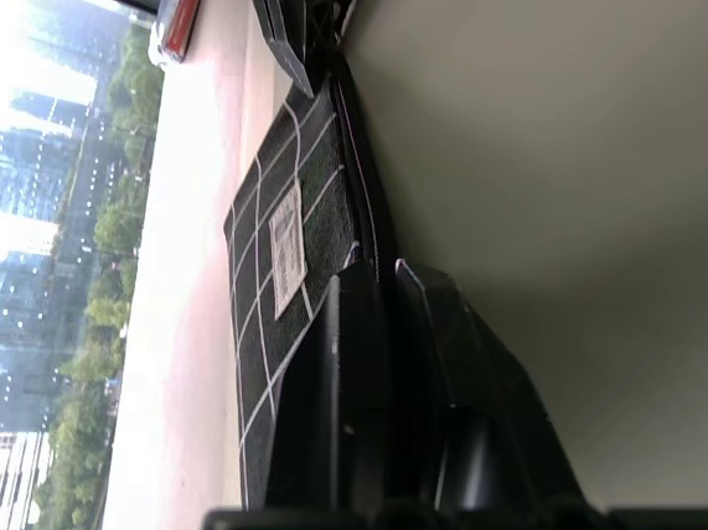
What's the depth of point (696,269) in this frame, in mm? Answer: Estimated at 69 mm.
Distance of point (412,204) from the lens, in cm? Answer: 11.2 cm.
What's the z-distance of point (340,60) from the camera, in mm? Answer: About 153 mm.
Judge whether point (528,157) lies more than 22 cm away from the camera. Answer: no
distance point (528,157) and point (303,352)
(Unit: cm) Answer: Just about 5.5 cm.
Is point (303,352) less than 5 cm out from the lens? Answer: no
